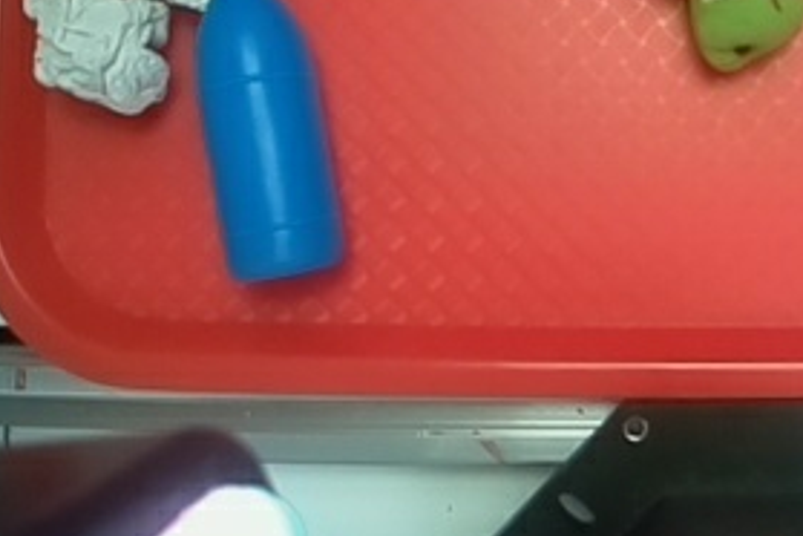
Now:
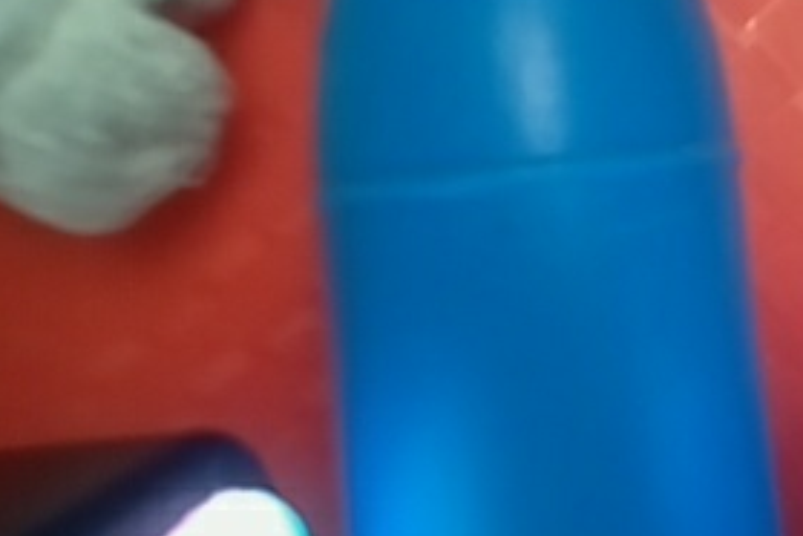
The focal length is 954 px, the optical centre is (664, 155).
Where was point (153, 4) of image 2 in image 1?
[145, 45]
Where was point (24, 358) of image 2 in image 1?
[105, 167]
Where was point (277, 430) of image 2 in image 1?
[194, 180]
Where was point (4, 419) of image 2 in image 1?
[99, 189]
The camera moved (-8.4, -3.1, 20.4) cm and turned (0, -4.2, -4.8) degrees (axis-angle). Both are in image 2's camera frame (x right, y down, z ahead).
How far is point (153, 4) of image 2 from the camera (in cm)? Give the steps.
Match in image 1: (145, 45)
Lens distortion: too large to triangulate
Depth by eye ≈ 8.4 cm
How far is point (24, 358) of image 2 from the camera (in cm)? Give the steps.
Match in image 1: (105, 167)
Lens distortion: too large to triangulate
Depth by eye ≈ 9.6 cm
